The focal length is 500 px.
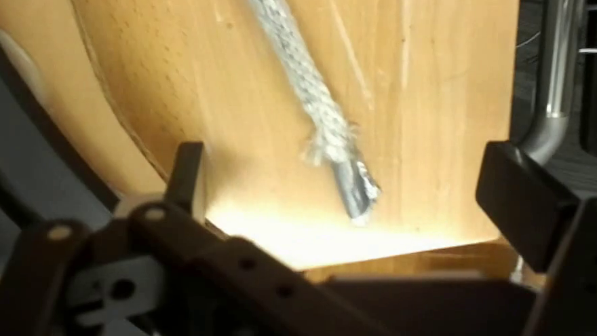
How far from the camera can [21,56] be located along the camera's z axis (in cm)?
21.2

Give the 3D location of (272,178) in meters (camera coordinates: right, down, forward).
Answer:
(-0.017, 0.006, 0.323)

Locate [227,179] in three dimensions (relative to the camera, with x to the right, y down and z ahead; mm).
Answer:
(-46, 7, 317)

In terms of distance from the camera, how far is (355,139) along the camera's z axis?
1.059 ft

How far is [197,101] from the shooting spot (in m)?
0.29

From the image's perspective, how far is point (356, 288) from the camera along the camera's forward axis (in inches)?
3.80

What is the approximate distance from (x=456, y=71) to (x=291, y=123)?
10.9 cm

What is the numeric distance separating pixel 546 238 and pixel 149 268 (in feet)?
0.33

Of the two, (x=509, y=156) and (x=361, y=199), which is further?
(x=361, y=199)

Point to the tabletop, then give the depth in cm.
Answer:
(450, 53), 31.1 cm

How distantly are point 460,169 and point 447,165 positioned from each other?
0.035 ft

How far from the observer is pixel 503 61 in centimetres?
32.0

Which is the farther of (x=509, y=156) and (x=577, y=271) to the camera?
(x=509, y=156)

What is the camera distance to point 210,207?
323 millimetres

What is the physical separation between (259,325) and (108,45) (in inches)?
9.21

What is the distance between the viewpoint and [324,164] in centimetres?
32.6

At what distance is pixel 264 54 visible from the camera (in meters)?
0.29

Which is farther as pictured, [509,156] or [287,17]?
[287,17]
